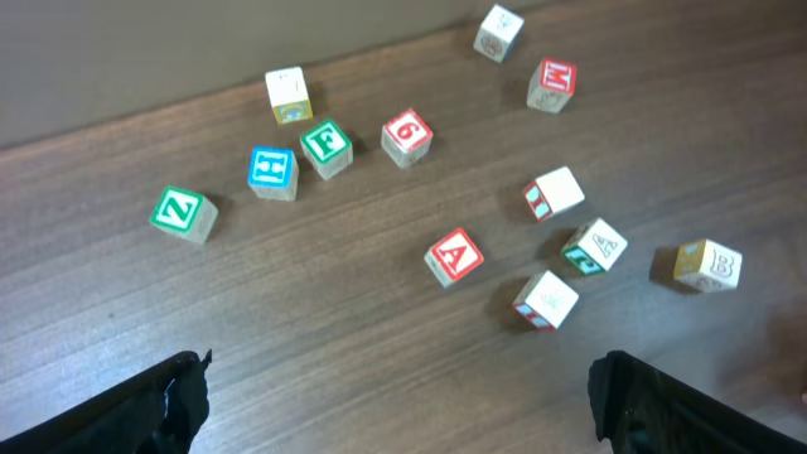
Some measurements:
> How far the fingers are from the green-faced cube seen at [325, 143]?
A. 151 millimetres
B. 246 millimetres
B
